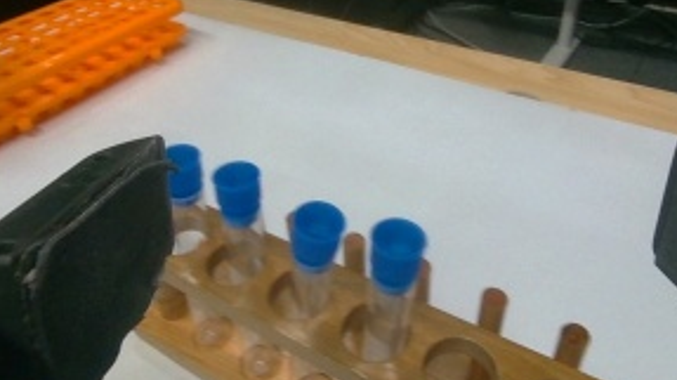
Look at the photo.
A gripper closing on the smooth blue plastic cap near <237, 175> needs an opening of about 14 mm.
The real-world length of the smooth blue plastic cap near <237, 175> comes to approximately 22 mm.
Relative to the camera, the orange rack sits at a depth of 418 mm.
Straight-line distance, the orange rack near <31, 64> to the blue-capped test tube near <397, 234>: 395 mm.
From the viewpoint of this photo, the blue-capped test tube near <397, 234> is 153 mm away.
